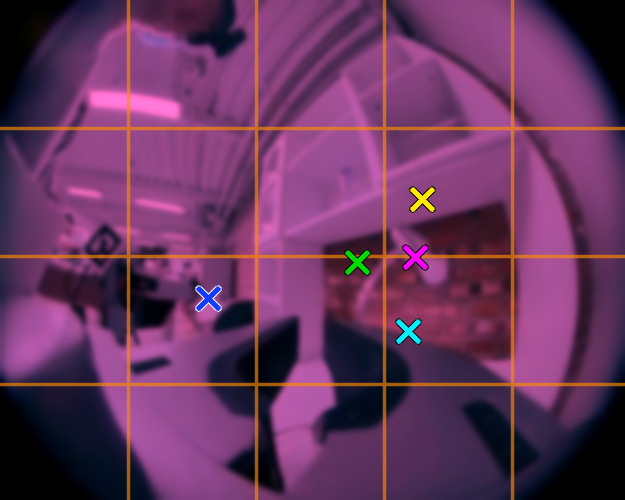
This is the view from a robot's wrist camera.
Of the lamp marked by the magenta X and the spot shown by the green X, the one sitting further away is the spot shown by the green X.
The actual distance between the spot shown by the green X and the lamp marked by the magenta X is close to 427 millimeters.
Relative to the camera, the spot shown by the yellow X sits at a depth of 277 millimeters.
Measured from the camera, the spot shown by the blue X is 1557 millimeters away.
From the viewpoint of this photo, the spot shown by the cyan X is 431 millimeters away.
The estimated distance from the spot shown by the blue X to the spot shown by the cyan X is 2020 millimeters.
